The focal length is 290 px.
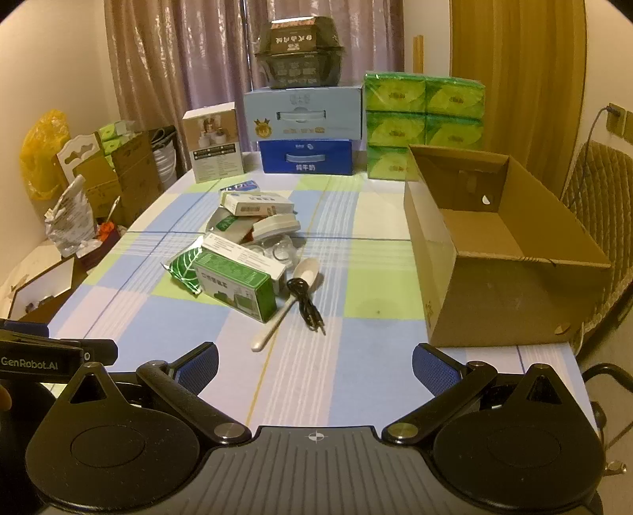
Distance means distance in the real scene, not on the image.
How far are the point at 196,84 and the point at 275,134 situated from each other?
121.2 cm

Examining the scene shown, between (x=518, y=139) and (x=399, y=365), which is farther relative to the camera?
(x=518, y=139)

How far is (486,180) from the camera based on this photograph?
1.569 ft

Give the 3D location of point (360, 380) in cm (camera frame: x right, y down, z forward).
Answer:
(4.5, 10.8, 28.6)

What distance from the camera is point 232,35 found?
1.170m

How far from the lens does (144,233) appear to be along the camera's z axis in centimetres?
54.7

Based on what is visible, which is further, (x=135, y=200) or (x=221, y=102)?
(x=221, y=102)

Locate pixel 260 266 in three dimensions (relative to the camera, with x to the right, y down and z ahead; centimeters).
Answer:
(-7.0, -1.1, 37.0)

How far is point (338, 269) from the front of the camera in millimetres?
425

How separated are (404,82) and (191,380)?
0.632 metres

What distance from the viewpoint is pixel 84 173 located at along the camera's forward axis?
3.228ft

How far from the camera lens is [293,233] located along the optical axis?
502mm

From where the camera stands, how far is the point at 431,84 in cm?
48.5

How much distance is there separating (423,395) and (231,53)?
1.752 metres

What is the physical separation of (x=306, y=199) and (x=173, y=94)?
1454 mm

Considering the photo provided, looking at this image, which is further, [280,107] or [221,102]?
[221,102]

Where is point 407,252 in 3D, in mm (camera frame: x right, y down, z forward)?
(142, -34, 445)

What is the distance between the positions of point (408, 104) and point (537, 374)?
61.3 centimetres

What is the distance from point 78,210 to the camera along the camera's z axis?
938mm

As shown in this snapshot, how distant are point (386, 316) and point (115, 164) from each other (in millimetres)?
1263

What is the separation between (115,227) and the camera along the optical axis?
100.7 cm

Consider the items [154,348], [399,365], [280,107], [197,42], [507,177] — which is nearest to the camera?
[399,365]

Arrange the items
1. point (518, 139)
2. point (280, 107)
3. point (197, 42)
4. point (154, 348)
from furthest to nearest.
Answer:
point (197, 42)
point (518, 139)
point (280, 107)
point (154, 348)
